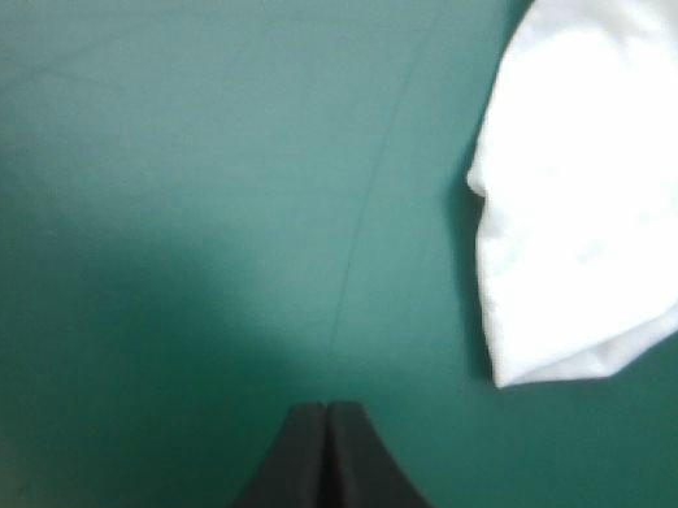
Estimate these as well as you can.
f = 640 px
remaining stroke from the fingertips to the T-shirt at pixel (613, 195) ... 71 mm
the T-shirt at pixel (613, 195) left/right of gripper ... Right
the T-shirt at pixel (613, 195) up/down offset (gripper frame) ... 31 mm up
